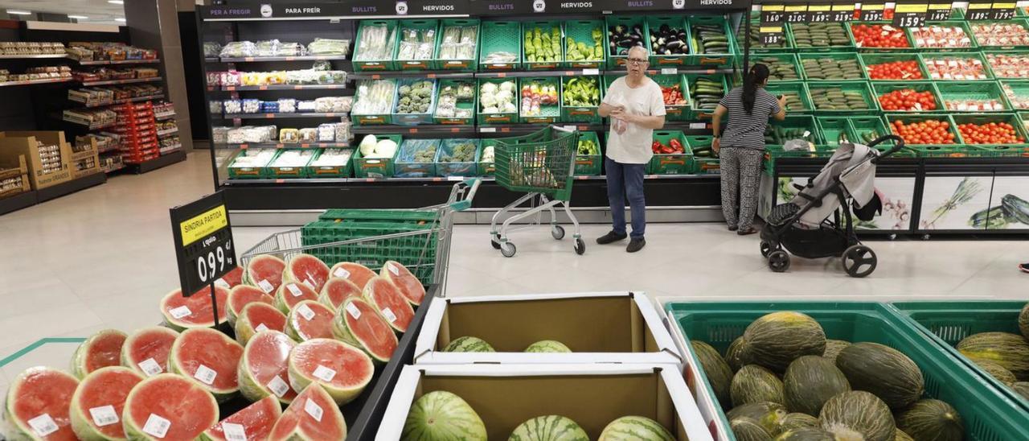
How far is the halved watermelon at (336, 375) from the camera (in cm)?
158.4
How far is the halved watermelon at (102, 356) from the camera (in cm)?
172.4
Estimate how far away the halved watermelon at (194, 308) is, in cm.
204.5
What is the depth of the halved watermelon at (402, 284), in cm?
220.7
